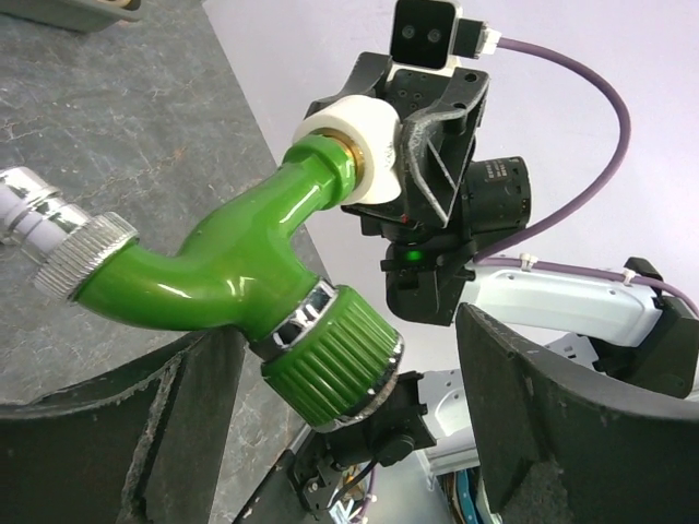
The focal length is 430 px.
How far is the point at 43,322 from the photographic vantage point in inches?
11.80

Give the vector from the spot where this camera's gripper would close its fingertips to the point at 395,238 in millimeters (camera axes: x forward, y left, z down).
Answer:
(204, -35, -39)

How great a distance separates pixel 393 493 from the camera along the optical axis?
66.4 centimetres

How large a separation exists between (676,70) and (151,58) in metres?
0.75

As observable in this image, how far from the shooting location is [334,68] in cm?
76.1

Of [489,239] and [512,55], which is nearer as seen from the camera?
[489,239]

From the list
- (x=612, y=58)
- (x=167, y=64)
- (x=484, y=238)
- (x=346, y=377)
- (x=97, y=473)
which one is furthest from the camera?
(x=612, y=58)

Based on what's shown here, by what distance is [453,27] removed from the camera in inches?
10.89

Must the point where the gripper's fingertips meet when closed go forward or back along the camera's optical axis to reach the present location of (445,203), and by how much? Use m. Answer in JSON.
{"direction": "forward", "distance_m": 0.087}

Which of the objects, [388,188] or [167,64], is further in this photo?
[167,64]

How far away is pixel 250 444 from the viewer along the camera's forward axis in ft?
1.43

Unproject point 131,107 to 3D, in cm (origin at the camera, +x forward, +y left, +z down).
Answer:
(47.6, 25.2, -17.5)

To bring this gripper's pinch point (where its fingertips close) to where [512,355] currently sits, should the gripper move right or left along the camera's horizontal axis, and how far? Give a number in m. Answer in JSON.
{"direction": "right", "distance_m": 0.038}

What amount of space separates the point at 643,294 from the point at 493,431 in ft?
1.15

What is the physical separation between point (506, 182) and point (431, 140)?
137mm

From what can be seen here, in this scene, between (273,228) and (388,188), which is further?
(388,188)

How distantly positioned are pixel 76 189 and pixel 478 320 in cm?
37.9

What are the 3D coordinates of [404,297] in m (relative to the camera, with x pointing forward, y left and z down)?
(0.360, -0.041, 0.029)

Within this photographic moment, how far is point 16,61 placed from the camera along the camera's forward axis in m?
0.37

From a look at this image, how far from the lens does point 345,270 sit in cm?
81.8

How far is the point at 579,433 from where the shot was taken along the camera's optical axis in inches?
2.69

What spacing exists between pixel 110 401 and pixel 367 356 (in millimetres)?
62

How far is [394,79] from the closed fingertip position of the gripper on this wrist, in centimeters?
18.8

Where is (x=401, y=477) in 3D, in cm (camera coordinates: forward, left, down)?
(71.0, -7.6, 35.8)

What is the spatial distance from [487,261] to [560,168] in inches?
16.65

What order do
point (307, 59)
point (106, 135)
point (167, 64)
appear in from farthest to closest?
point (307, 59) → point (167, 64) → point (106, 135)

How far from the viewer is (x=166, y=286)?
4.05 inches
